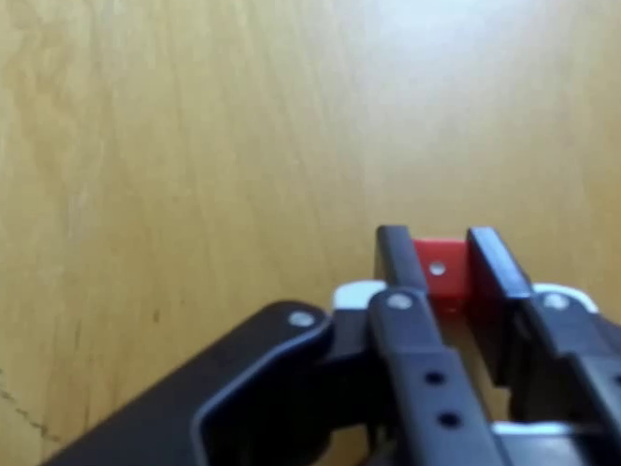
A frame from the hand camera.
What's the range from the camera to the spot at pixel 543,441? In cm, please. Answer: 9.5 centimetres
Can you tell how far the spot at pixel 615,450 is from the camera? In cm, please. Answer: 8.6 centimetres
Between the spot at pixel 495,322 and the spot at pixel 77,118, which is nearer the lens? Answer: the spot at pixel 495,322
Need depth of the spot at pixel 398,98 from the camera. In cm, please. Answer: 19.9 centimetres
Range to the spot at pixel 510,260? In cm, please. Answer: 14.8 centimetres
Range to the spot at pixel 214,133? In cm, please. Answer: 19.2 centimetres
